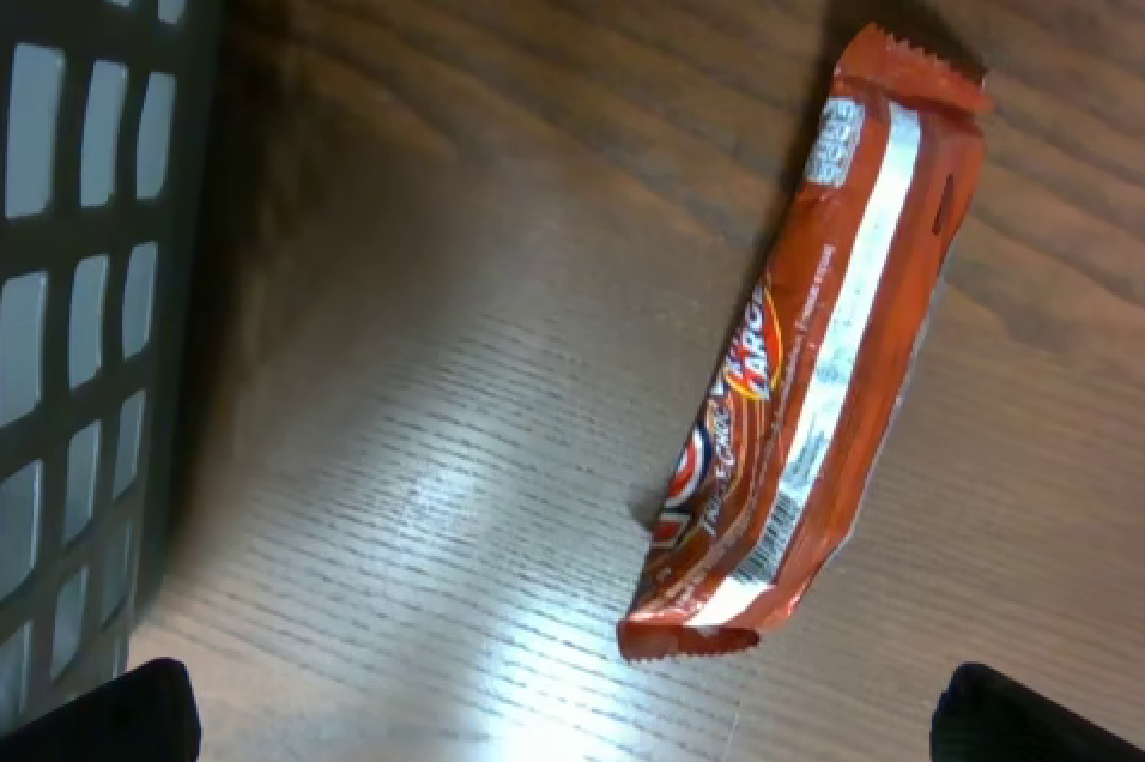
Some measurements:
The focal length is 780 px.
The span of the orange-brown snack bar from edge to edge is 0.05 metres.
In camera coordinates, the orange-brown snack bar has a depth of 0.19 metres.
Lengthwise, the orange-brown snack bar comes in at around 0.17 metres.
